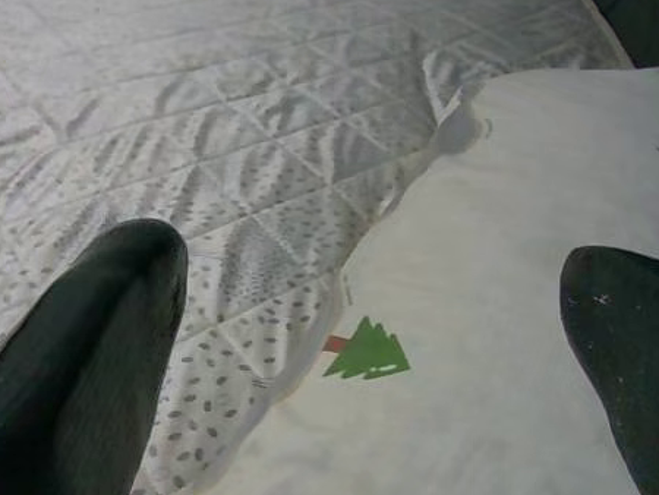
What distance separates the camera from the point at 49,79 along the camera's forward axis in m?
0.707

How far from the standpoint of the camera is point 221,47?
2.640 feet

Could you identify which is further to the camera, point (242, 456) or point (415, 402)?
point (242, 456)

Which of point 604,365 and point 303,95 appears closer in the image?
point 604,365

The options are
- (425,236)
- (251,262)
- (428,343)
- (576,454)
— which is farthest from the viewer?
(251,262)

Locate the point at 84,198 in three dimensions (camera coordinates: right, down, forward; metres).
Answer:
(-0.229, -0.046, 0.564)

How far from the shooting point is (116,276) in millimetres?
78

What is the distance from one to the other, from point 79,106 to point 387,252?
1.510 feet

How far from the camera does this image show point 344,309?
35.8cm

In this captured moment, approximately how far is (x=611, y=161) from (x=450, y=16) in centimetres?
65.2

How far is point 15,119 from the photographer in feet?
2.117

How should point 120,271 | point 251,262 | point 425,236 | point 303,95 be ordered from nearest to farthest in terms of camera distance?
point 120,271, point 425,236, point 251,262, point 303,95

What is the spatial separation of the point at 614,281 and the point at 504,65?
83.9 cm

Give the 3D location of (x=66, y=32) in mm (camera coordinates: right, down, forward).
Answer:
(-351, -287, 796)

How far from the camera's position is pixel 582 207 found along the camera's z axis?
353 mm

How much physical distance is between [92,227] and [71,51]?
0.341m

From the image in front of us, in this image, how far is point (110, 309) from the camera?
7.3 cm

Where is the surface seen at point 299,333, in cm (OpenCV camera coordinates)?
(-2.3, 6.8, 47.6)

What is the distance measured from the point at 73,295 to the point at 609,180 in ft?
1.196

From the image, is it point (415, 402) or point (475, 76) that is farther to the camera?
point (475, 76)

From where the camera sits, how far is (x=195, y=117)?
0.677 meters

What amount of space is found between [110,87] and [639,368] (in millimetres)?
724

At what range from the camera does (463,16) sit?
960 millimetres
